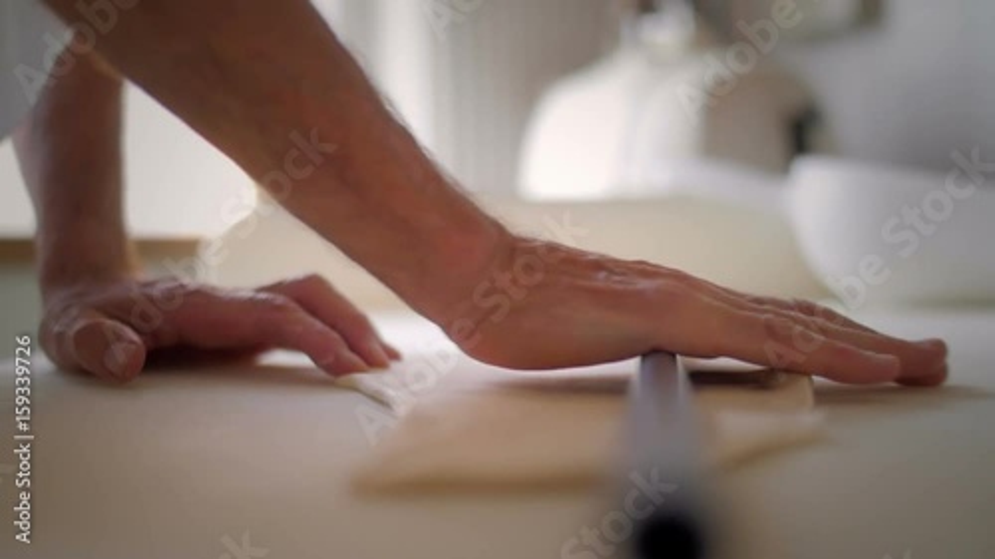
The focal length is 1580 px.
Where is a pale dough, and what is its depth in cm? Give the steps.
Location: (552, 426)
Opposite edges: (377, 442), (814, 414)
Size in pixels = sqrt((814 - 377)^2 + (442 - 414)^2) = 438 px
Actual size: about 17.0 cm
Depth = focal length * actual size / size in pixels = 1580 * 17.0 / 438 = 61.3 cm
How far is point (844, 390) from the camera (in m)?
0.686
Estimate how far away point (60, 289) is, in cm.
82.0
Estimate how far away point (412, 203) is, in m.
0.677
